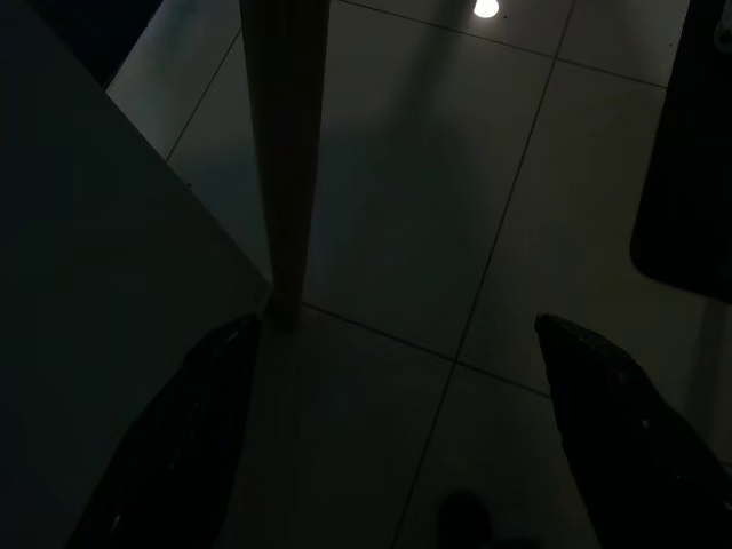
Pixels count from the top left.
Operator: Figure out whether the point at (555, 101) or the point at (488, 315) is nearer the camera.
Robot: The point at (488, 315)
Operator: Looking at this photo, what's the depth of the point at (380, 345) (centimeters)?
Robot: About 69 cm
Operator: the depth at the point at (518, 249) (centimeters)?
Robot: About 73 cm
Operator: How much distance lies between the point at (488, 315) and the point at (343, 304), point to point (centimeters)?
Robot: About 22 cm
